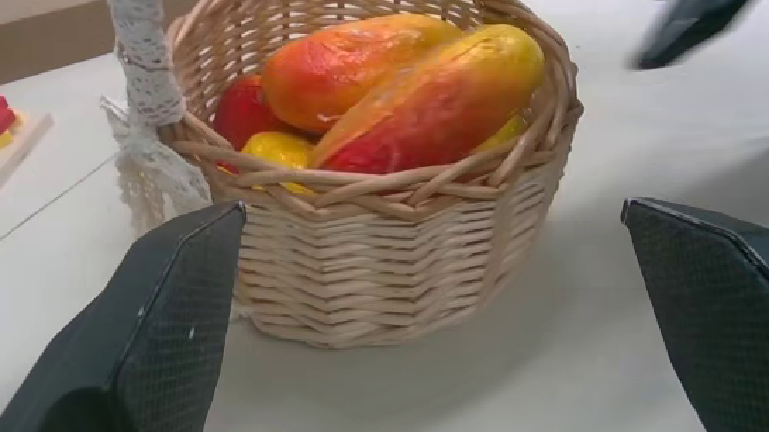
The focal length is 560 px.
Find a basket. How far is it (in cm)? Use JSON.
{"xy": [389, 259], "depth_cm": 20.5}
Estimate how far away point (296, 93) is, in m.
0.263
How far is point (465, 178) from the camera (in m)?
0.195
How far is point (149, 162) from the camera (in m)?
0.197
